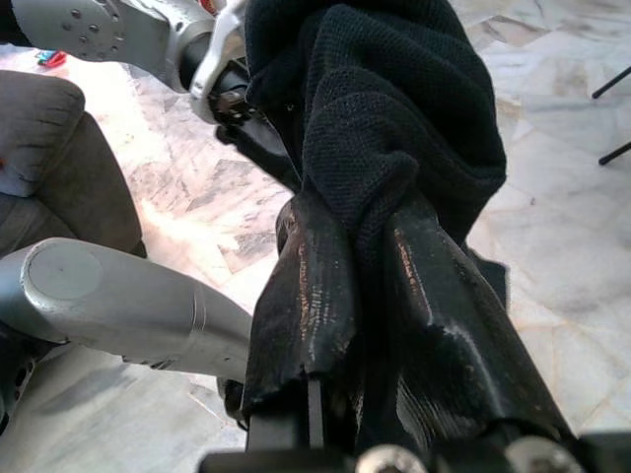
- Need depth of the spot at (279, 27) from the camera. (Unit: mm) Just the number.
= 112
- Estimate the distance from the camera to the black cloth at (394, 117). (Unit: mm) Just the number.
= 84
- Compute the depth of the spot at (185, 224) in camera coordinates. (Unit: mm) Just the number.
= 1167
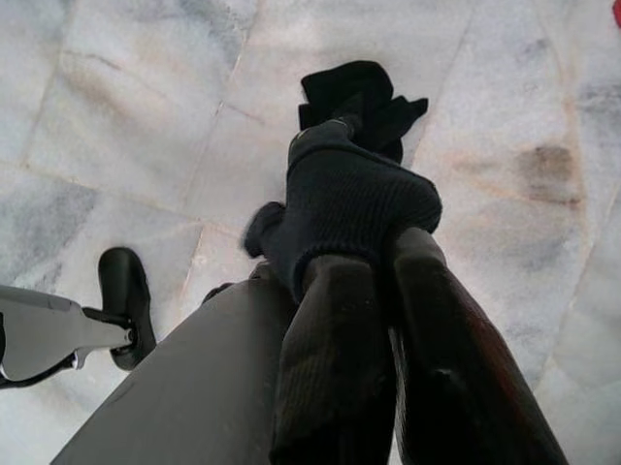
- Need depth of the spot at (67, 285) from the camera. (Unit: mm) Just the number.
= 627
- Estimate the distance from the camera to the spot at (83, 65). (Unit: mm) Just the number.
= 603
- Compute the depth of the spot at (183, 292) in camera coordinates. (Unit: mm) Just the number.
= 626
